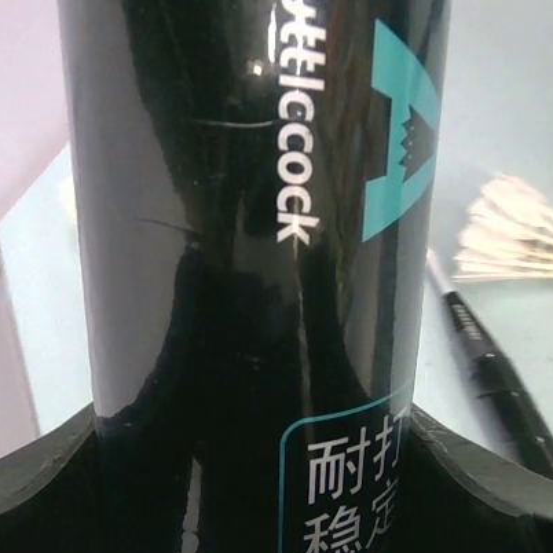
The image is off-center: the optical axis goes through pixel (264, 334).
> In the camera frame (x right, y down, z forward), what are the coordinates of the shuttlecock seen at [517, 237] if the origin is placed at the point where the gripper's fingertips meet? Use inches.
[5.4, -2.7, 5.3]
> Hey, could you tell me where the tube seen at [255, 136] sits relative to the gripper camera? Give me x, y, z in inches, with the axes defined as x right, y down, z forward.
[-0.1, -1.0, 2.8]
